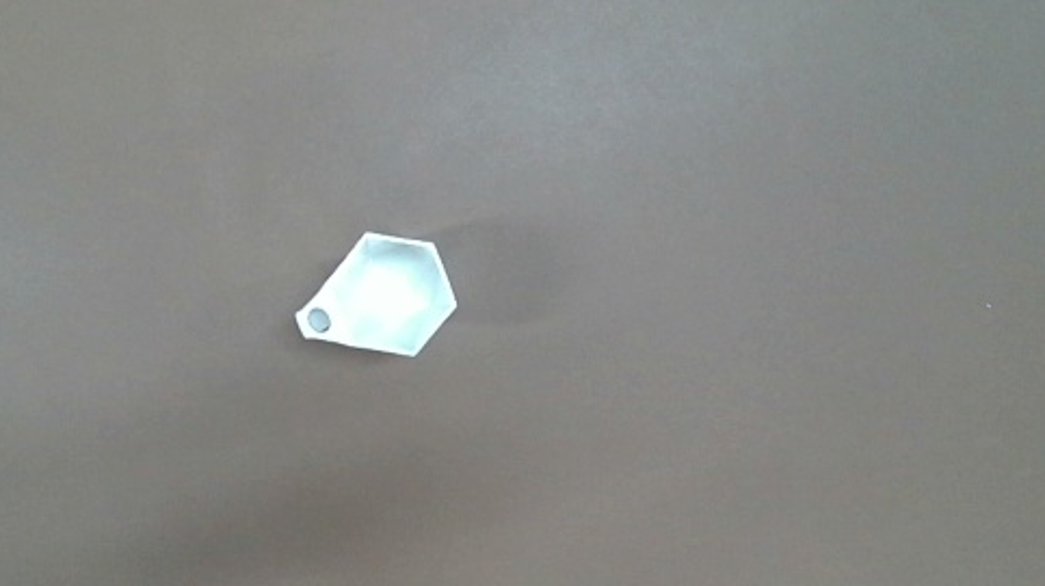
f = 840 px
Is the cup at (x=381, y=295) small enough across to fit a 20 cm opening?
Yes
